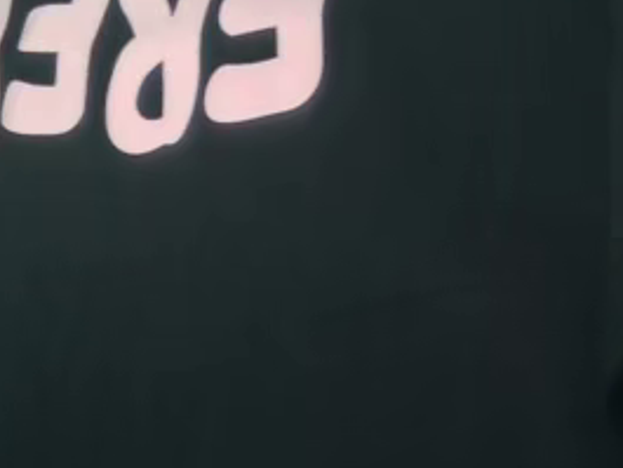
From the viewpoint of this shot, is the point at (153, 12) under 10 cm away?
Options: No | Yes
No
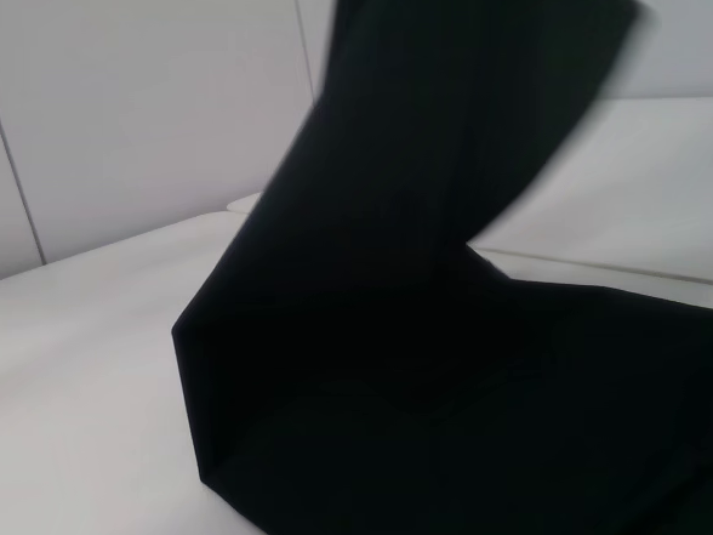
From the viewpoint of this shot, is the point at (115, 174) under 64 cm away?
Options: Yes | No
No
